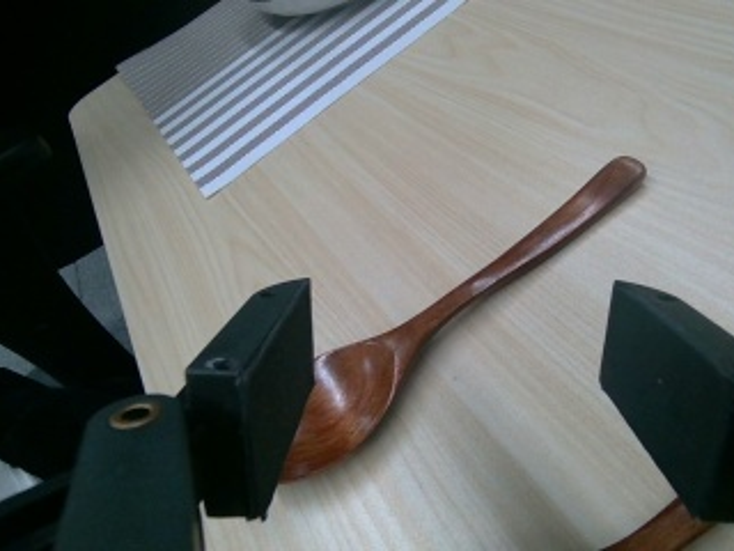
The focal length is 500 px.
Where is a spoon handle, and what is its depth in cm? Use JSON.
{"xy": [618, 177], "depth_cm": 19.0}
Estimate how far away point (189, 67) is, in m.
0.435
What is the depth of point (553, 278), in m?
0.183
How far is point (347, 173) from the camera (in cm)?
26.5
